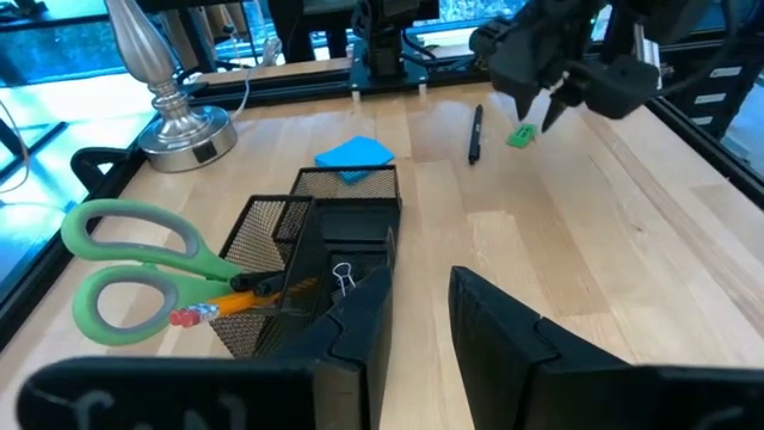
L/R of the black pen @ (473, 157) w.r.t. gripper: right
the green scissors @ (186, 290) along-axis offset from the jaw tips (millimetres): 86
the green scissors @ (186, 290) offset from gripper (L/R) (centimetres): left: 11.8
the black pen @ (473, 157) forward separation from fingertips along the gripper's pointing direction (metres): 0.372
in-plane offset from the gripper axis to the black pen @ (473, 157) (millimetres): right: 95 and down: 34
